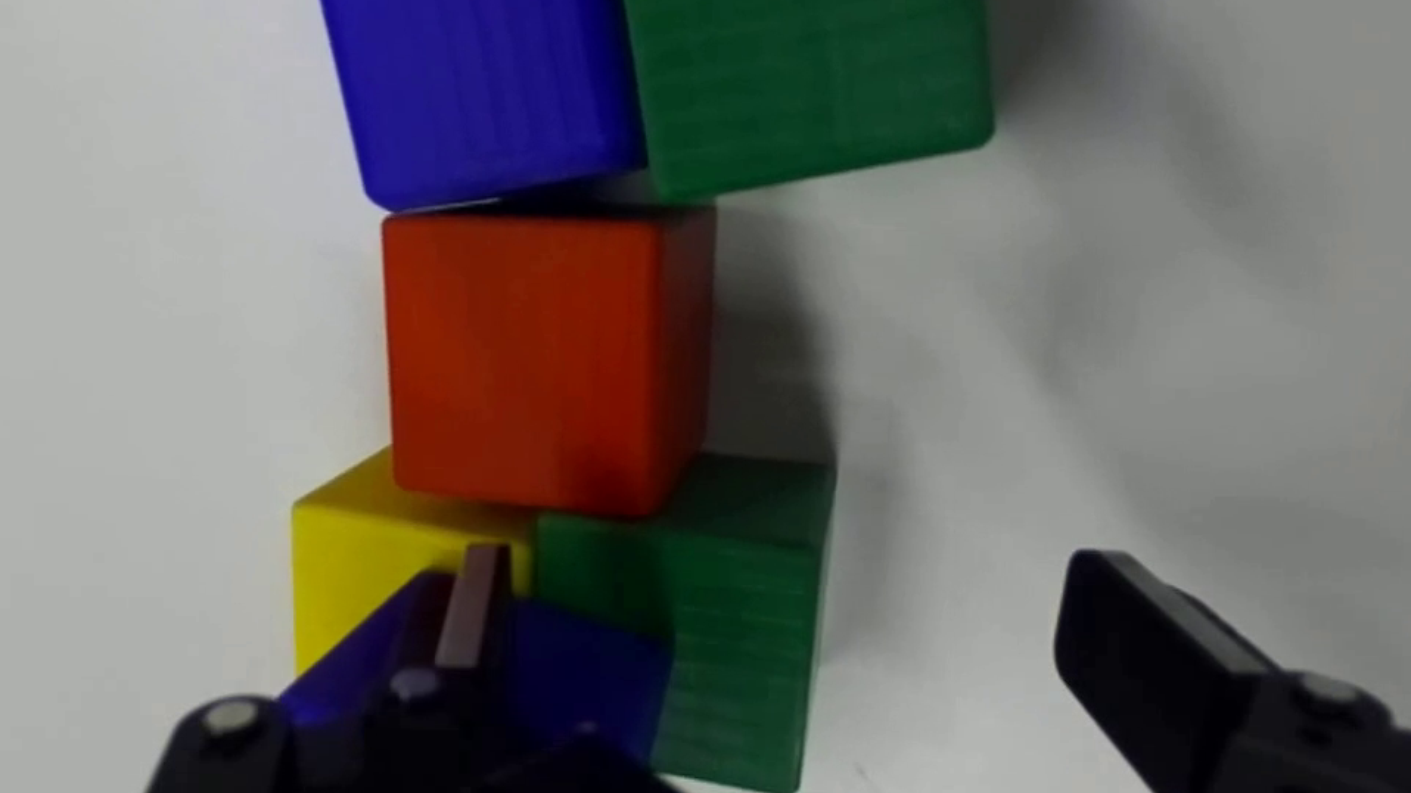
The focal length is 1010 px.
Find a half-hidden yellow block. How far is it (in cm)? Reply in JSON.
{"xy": [381, 534], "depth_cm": 19.1}
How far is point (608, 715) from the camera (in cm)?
16.1
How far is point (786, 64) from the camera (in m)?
0.15
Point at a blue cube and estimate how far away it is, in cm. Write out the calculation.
Location: (472, 8)
Edges: (338, 71), (624, 27)
Apparent size = √((624 − 338)² + (71 − 27)²) = 289 px
Physical size ≈ 4.8 cm
Distance from the camera = focal length × physical size ÷ apparent size = 1010 × 4.8 ÷ 289 = 16.8 cm
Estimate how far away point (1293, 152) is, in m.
0.17
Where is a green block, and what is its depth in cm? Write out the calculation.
Location: (807, 25)
Edges: (635, 64), (987, 32)
Apparent size = √((987 − 635)² + (64 − 32)²) = 353 px
Physical size ≈ 5.0 cm
Distance from the camera = focal length × physical size ÷ apparent size = 1010 × 5.0 ÷ 353 = 14.3 cm
